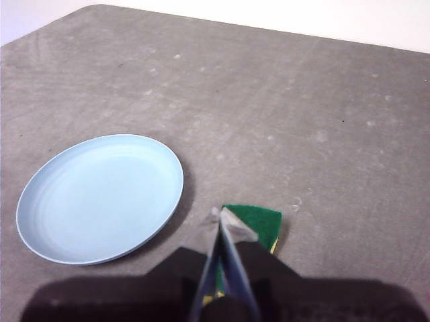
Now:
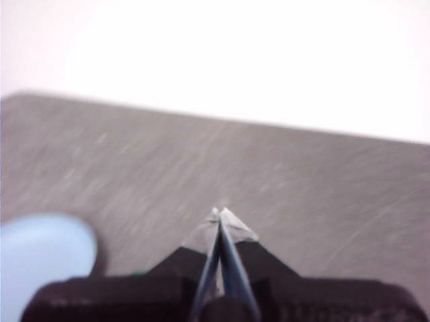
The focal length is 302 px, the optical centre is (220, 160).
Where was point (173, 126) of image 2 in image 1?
[255, 44]
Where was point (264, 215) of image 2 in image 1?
[370, 154]
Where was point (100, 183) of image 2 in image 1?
[180, 104]
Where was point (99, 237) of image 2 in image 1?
[183, 161]
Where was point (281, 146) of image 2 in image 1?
[389, 73]
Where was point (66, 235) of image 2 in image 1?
[152, 156]
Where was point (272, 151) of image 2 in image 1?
[378, 78]
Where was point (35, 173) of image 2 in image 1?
[115, 89]
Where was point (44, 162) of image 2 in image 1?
[123, 79]
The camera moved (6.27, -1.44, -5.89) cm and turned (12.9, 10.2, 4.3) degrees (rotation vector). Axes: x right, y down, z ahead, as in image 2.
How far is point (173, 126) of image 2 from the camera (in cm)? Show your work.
Same point in image 1: (255, 44)
Lens distortion: small
Corrected for the turn = (255, 44) rotated by (-12.9, -10.2, -4.3) degrees = (195, 117)
Disparity in x = 195 - 173 = 22 px
Pixels from centre = 195 - 220 = -25 px
Depth = (focal length · move right - pixels from centre · move ahead) / disparity = (302 · 6.27 - (-25) · (-5.89)) / 22 = (1893.54 - 147.25) / 22 = 1746.29 / 22 = 79.4 cm
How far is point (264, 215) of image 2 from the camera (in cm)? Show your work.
Same point in image 1: (370, 154)
Lens distortion: small
Corrected for the turn = (370, 154) rotated by (-12.9, -10.2, -4.3) degrees = (311, 212)
Disparity in x = 311 - 264 = 47 px
Pixels from centre = 311 - 220 = 91 px
Depth = (focal length · move right - pixels from centre · move ahead) / disparity = (302 · 6.27 - 91 · (-5.89)) / 47 = (1893.54 - (-535.99)) / 47 = 2429.53 / 47 = 51.7 cm
